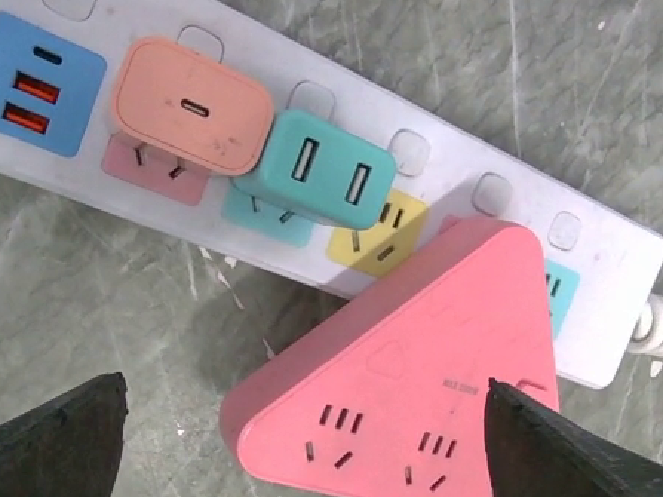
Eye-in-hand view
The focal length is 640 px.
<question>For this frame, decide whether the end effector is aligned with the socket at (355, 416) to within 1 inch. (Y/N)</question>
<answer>N.</answer>
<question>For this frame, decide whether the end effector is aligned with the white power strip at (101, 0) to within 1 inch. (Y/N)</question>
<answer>N.</answer>
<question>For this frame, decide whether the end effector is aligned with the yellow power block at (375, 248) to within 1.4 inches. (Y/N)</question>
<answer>N.</answer>
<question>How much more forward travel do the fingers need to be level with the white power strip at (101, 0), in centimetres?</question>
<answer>Approximately 11.9 centimetres.</answer>
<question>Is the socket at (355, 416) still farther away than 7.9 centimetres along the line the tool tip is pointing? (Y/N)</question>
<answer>N.</answer>
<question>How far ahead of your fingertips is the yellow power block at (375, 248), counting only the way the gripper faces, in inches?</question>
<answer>Approximately 3.8 inches.</answer>
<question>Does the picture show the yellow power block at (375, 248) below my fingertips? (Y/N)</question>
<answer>N.</answer>
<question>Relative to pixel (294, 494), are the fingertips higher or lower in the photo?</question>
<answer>Higher.</answer>
